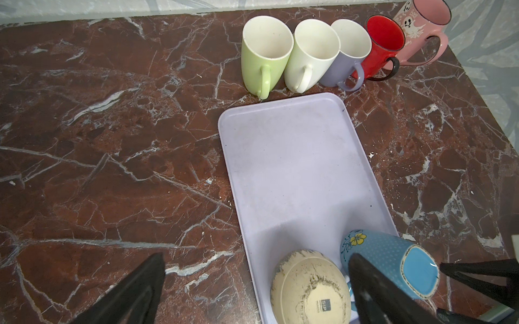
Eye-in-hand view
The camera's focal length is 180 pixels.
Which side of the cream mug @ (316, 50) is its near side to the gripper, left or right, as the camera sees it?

left

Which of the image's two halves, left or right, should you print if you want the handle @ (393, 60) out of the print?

left

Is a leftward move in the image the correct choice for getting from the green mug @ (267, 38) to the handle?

no

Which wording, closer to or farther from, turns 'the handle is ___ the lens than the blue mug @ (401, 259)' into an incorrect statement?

closer to

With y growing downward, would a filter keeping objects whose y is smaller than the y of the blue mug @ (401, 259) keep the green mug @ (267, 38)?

yes

